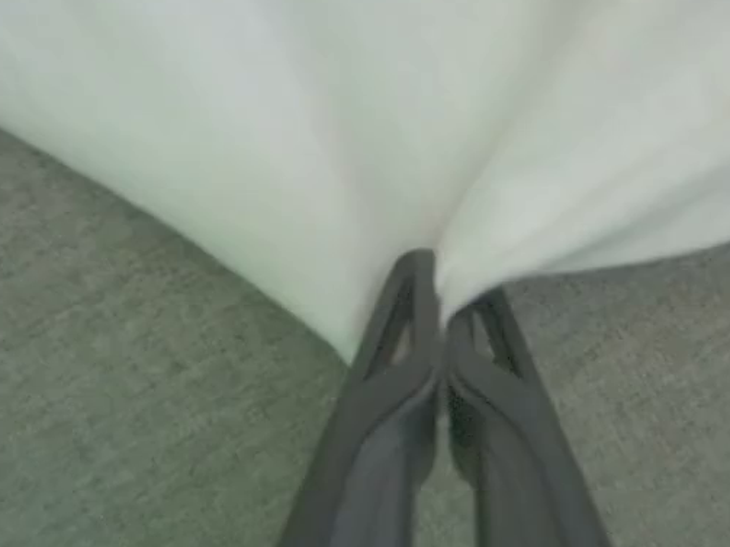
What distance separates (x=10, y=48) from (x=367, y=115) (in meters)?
0.05

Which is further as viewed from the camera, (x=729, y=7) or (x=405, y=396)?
(x=729, y=7)

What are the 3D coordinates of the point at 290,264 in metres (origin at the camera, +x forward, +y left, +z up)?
(0.107, 0.011, 0.002)

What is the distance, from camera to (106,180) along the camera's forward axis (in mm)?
107

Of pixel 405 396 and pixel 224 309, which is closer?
pixel 405 396

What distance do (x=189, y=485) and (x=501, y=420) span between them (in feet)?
0.18

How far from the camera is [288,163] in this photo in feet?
0.35

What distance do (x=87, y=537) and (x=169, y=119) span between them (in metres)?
0.06

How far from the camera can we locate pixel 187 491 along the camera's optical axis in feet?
0.35

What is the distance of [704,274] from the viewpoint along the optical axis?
4.85 inches

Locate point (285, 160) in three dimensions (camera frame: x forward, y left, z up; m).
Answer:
(0.106, 0.012, 0.017)

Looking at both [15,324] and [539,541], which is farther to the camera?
[15,324]

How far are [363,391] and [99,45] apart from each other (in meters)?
0.07

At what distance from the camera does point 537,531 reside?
0.212ft

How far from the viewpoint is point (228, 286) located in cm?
10.9

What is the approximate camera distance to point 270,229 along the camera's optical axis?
10.7 cm

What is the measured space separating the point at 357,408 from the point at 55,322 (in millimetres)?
53

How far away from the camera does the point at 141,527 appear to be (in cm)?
10.7

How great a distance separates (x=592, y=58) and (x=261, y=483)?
0.270ft

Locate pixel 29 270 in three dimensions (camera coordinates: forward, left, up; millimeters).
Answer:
(105, 48, 1)

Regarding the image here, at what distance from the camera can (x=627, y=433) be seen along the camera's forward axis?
0.397 ft

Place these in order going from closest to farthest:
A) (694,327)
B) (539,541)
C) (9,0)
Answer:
(539,541) → (9,0) → (694,327)

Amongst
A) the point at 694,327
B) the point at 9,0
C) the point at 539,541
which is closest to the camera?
the point at 539,541
